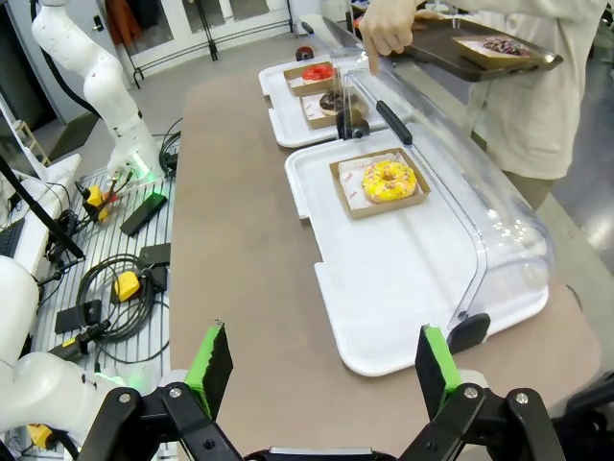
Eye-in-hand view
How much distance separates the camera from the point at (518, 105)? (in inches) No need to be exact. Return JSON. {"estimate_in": 22}
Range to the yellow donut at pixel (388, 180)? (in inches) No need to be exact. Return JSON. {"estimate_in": 23}
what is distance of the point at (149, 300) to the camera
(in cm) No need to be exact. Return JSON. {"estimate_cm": 71}
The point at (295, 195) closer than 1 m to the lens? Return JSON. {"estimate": true}
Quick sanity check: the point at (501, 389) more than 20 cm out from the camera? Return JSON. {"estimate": true}
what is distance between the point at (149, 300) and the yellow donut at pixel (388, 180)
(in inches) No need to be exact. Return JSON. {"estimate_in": 22}
